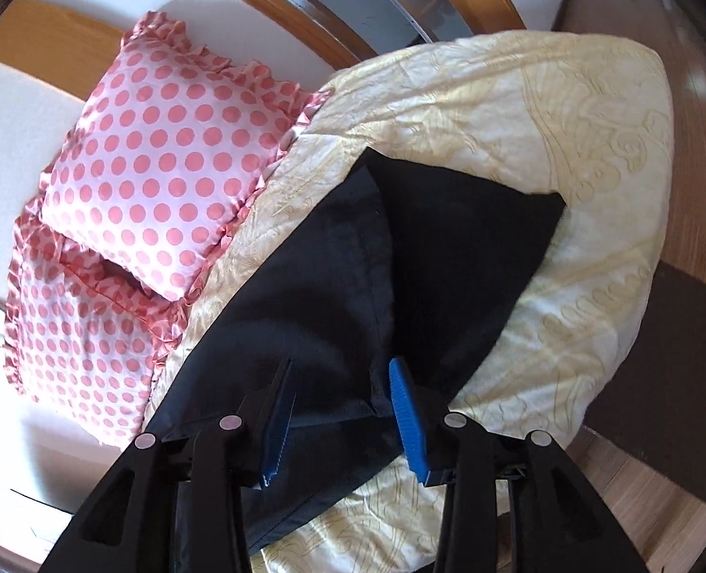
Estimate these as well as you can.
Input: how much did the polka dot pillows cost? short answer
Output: Can't tell from a photo
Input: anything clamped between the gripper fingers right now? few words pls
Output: No, nothing clamped
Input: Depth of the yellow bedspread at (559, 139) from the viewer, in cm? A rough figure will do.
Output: The camera depth at the yellow bedspread at (559, 139) is 12 cm.
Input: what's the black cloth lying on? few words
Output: The yellow bedspread
